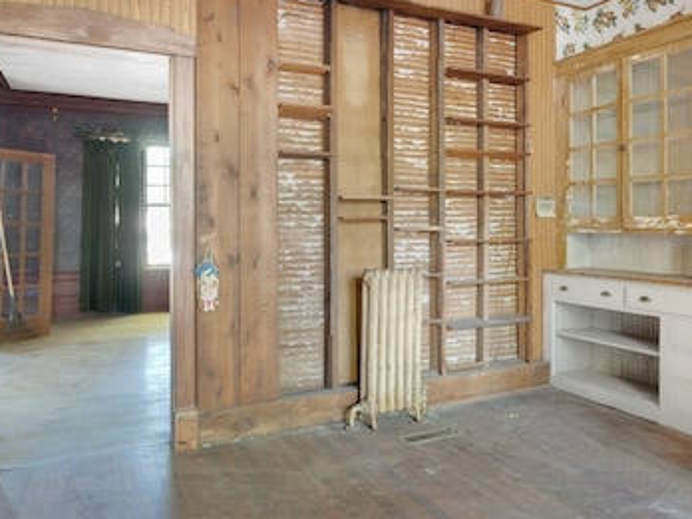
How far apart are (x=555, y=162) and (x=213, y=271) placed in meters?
2.70

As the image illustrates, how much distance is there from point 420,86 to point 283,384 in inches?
82.9

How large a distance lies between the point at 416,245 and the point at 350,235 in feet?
1.57

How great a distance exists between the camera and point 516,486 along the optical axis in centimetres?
263

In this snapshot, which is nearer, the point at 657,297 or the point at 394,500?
the point at 394,500

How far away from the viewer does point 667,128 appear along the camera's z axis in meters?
3.55

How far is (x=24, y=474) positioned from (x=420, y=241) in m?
2.55

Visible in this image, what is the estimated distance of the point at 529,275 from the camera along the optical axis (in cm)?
409

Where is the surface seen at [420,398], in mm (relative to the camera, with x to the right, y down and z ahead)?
(465, 856, 3514)

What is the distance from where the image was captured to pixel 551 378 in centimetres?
414

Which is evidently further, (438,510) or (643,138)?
(643,138)

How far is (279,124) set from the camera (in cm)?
335

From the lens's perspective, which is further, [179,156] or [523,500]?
[179,156]

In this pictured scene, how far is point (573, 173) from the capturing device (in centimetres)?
420

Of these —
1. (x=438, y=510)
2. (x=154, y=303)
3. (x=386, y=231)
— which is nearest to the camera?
(x=438, y=510)

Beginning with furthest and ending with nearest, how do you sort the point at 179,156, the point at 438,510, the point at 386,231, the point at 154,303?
the point at 154,303
the point at 386,231
the point at 179,156
the point at 438,510

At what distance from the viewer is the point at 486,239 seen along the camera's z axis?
3914 mm

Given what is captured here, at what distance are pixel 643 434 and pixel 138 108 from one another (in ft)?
22.7

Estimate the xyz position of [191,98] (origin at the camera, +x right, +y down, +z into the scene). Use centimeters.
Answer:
(-82, -87, 304)

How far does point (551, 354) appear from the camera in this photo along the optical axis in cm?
415

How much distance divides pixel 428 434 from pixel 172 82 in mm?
2408

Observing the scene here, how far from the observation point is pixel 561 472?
2773 millimetres

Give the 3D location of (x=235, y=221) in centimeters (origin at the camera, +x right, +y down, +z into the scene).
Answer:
(-62, -22, 320)
